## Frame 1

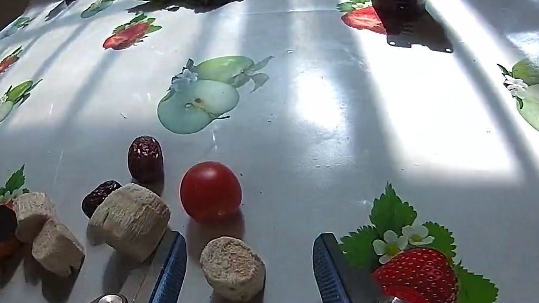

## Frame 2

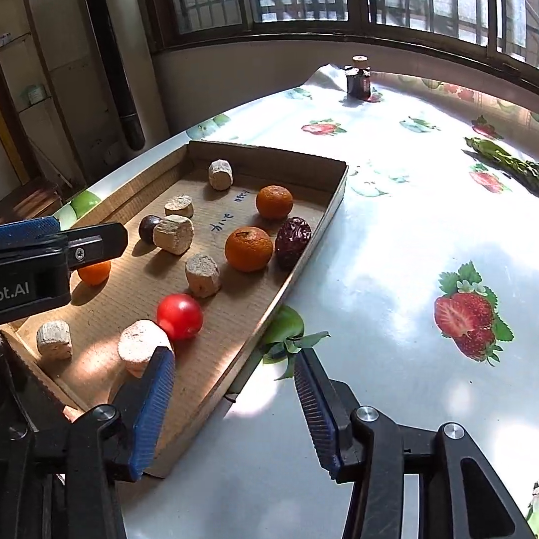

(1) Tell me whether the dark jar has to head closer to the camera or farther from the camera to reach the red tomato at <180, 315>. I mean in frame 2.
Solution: closer
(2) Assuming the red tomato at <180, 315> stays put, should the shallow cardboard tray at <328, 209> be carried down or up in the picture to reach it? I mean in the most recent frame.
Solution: down
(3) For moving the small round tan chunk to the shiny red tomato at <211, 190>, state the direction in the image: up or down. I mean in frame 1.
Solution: up
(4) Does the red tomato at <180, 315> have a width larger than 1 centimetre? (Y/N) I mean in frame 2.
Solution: Y
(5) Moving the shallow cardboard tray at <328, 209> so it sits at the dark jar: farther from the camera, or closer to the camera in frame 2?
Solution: farther
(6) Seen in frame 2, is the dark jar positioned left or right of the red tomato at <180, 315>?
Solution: right
